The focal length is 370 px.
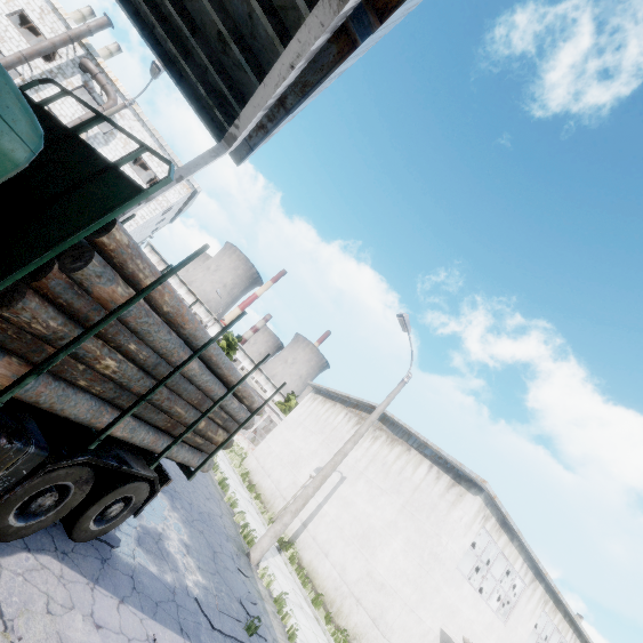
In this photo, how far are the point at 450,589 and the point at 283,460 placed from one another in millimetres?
12727

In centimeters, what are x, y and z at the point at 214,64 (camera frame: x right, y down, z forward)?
(-248, -599, 837)

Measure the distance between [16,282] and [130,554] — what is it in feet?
20.8

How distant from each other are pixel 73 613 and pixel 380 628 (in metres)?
13.0

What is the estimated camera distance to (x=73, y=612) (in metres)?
5.17

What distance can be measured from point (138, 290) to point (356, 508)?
59.3 feet

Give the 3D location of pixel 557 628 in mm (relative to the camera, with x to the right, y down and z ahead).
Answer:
(12867, 16623, 19966)

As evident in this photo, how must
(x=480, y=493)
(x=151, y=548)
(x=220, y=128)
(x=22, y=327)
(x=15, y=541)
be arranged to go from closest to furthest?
(x=22, y=327), (x=15, y=541), (x=151, y=548), (x=220, y=128), (x=480, y=493)

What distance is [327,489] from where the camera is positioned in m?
21.0

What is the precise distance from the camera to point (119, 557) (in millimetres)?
7007

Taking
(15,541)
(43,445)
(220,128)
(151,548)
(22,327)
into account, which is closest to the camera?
(22,327)

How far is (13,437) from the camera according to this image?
13.2ft

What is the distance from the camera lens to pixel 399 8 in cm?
454

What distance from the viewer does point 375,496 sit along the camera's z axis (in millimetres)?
18712

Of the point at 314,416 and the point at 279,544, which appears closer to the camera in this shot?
the point at 279,544

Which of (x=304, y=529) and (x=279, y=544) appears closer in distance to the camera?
(x=279, y=544)

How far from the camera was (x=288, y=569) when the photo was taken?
16.3m

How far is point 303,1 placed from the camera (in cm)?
565

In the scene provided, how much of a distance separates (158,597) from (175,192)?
2509 cm

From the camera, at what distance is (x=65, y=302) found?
3668 millimetres

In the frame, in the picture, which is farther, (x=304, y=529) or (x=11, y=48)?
(x=11, y=48)

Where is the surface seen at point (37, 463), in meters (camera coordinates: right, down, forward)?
(-3.25, 1.62, 4.44)

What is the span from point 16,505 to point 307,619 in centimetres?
1197
